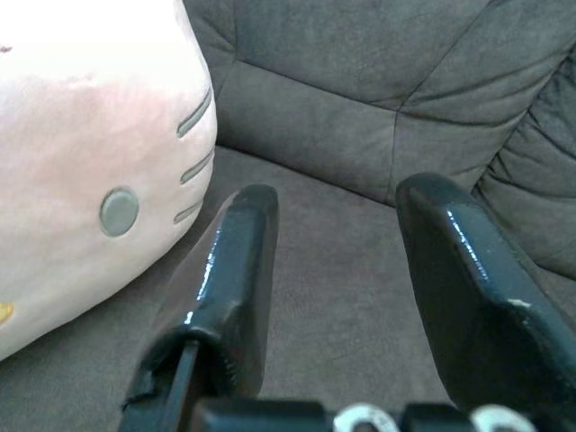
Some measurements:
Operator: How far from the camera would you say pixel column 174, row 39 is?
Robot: approximately 26.1 cm
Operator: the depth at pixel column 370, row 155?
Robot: approximately 47.7 cm
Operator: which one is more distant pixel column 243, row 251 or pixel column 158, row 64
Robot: pixel column 158, row 64
